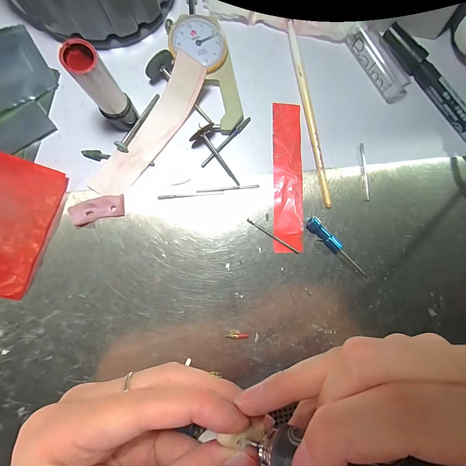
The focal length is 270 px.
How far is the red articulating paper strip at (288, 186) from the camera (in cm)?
19.2
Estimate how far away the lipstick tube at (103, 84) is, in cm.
15.0
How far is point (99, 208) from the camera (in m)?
0.17
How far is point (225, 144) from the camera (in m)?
0.18
